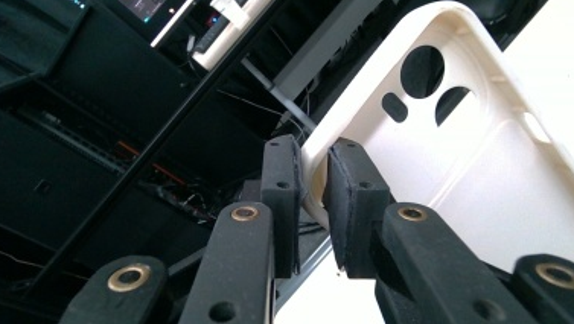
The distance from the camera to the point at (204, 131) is 5 ft.
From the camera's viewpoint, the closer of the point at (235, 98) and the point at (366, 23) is the point at (235, 98).
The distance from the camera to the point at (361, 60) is 6 ft.
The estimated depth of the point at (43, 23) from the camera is 5 ft.
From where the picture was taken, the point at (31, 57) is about 5 ft away.
